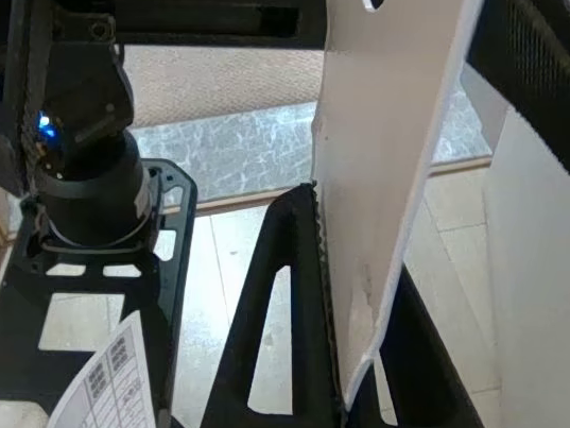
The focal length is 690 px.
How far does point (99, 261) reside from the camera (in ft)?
1.817

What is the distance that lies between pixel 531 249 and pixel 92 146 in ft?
2.179

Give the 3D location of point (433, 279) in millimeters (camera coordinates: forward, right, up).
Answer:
(1189, 252, -114)

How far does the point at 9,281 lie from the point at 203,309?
2.035 feet

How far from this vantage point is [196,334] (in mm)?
1128

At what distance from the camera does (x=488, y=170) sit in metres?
1.261

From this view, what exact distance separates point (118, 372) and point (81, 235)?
0.257m

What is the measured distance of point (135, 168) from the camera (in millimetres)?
537

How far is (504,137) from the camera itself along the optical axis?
116.4cm

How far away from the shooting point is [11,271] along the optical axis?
555mm

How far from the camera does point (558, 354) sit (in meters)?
0.811

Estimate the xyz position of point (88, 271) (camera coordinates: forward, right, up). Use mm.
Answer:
(553, -162, -47)

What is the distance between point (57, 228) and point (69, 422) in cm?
29.9

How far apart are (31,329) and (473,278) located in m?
0.832

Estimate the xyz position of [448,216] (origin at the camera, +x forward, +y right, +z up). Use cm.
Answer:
(126.6, 29.4, -0.5)

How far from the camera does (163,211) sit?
1.944 ft

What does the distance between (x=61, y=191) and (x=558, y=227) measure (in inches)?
23.75

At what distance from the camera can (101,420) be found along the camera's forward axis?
0.998 ft
